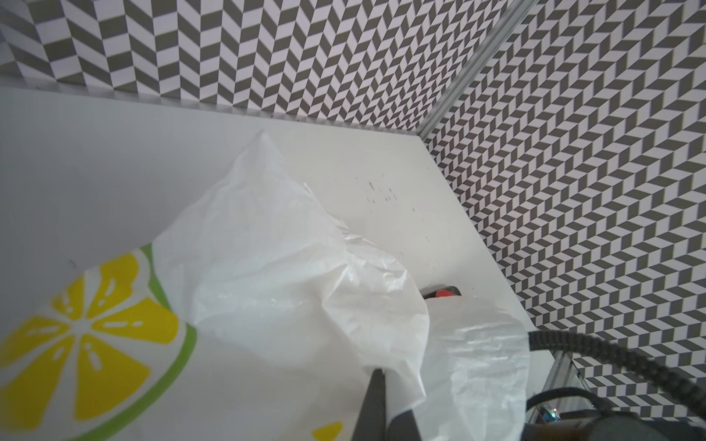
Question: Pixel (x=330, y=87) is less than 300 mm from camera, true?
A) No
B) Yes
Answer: A

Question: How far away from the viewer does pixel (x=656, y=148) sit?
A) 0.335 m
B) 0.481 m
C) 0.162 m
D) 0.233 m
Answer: B

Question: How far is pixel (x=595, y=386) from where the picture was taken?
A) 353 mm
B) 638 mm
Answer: B

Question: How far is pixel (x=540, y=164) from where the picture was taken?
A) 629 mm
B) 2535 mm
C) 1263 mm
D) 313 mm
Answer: A

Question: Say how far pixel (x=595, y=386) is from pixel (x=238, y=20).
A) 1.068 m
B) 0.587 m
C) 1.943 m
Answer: A

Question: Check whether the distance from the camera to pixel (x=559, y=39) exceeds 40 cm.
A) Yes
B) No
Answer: A

